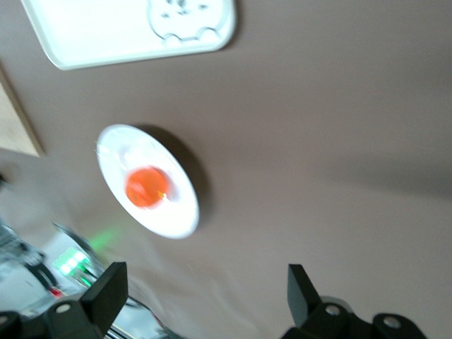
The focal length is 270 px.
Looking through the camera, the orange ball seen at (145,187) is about 17.8 inches away.
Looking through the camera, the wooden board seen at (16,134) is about 28.1 inches away.
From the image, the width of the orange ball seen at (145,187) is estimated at 2.8 inches.
